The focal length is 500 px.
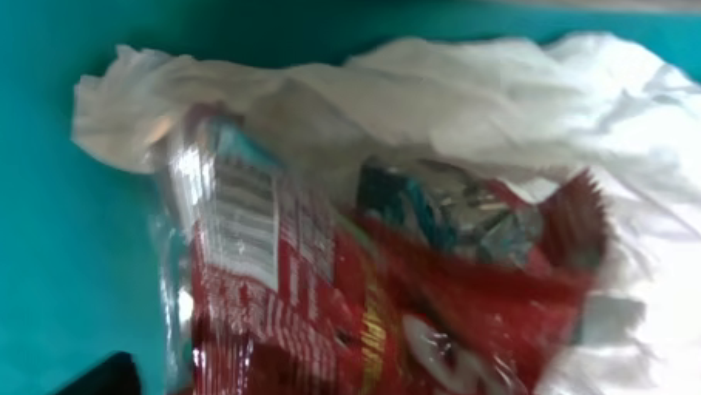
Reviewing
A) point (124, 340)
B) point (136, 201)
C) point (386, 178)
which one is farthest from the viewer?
point (124, 340)

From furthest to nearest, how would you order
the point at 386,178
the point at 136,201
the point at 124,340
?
the point at 124,340 > the point at 136,201 > the point at 386,178

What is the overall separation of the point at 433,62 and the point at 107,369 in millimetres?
76

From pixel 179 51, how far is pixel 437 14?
0.05 metres

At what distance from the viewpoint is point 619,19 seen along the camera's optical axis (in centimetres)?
9.4

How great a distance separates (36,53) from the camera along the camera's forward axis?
96 mm

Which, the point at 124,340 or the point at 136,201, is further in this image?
the point at 124,340

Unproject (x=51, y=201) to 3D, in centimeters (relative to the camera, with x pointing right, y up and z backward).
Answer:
(-7.1, -0.1, -11.3)

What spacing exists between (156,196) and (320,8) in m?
0.06

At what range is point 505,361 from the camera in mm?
69

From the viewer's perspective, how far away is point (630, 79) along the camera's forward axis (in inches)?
3.77

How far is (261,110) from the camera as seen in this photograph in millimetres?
90

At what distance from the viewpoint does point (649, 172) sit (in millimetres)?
101

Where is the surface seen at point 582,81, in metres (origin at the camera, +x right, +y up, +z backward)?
(0.041, 0.021, -0.093)

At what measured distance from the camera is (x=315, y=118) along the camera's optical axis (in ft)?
0.29

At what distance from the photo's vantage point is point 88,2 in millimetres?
92

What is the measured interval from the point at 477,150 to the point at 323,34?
0.04 metres

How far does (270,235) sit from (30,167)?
0.07m

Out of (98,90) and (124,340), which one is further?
(124,340)

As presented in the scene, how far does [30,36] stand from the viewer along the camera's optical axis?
3.72 inches

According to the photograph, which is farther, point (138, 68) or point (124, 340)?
point (124, 340)

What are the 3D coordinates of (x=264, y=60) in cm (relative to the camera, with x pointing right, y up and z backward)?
(-1.7, 2.7, -9.7)

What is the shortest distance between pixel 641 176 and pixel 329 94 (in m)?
0.06
